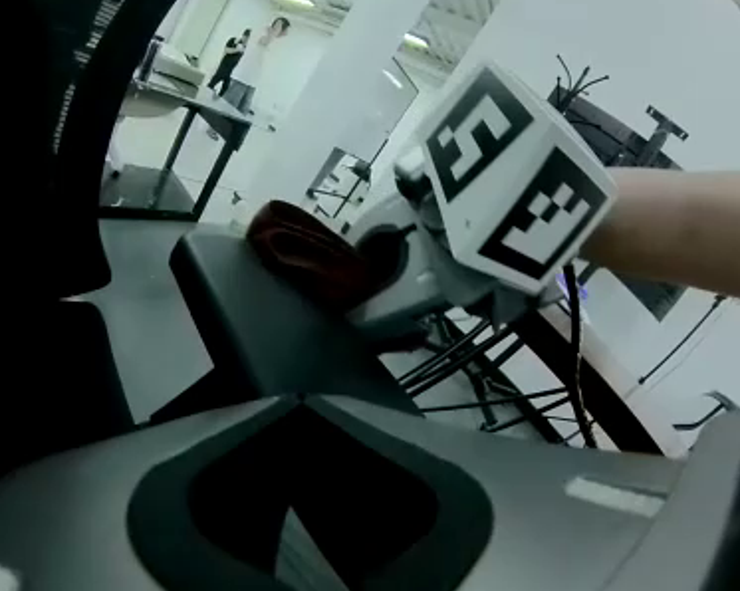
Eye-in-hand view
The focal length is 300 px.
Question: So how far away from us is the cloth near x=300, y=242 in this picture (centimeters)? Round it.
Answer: 19 centimeters.

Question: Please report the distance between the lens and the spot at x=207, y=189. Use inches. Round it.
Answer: 45 inches.

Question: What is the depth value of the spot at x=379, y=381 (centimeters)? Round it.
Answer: 17 centimeters.

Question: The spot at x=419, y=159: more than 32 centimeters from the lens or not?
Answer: No.

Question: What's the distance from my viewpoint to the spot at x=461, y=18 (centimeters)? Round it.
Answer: 259 centimeters.

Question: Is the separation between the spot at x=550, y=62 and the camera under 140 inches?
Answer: Yes.

